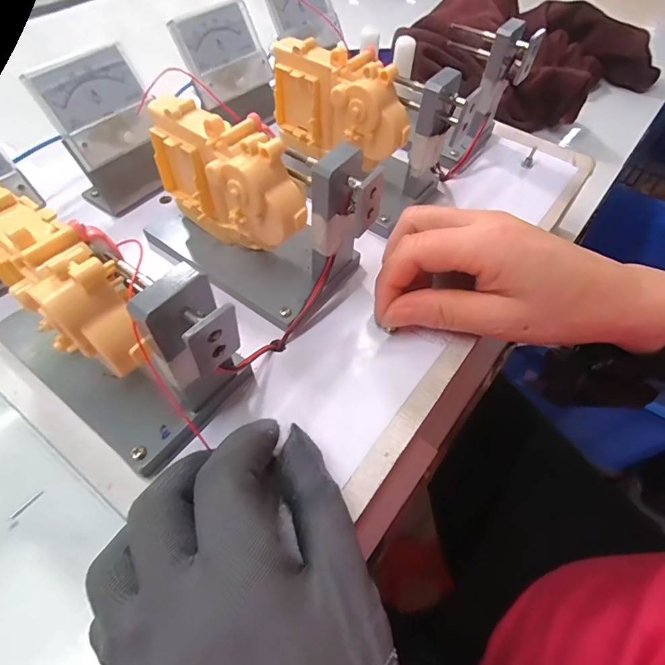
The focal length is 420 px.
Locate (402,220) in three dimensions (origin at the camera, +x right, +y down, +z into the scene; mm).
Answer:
(39, -62, 234)

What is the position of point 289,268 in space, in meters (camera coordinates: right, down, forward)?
(-0.025, -0.038, 0.253)

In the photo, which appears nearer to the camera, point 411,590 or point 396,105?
point 396,105

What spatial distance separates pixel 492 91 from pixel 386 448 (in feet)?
0.889

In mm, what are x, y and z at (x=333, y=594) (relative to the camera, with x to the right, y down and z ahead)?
(0, 88, 142)

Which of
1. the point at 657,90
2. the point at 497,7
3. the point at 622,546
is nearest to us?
the point at 622,546

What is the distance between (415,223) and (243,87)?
192mm

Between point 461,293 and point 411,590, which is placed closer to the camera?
point 461,293

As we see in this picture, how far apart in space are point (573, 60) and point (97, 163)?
0.561m

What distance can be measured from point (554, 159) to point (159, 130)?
0.981 feet

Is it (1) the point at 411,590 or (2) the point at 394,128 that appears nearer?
(2) the point at 394,128

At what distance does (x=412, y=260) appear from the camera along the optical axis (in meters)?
0.217

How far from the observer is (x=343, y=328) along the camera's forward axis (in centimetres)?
23.8

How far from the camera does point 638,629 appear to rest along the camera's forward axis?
0.218m

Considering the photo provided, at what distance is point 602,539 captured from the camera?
1.409 ft

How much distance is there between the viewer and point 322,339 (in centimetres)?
23.4

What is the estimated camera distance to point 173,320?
14.7 centimetres

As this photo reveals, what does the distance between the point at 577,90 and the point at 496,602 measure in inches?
20.78

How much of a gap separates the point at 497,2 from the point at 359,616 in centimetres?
64.1

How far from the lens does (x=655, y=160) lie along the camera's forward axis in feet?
4.385

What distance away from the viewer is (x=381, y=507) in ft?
0.817

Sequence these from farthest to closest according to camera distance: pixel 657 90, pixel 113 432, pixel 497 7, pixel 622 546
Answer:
pixel 657 90 → pixel 497 7 → pixel 622 546 → pixel 113 432

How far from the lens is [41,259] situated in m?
0.152
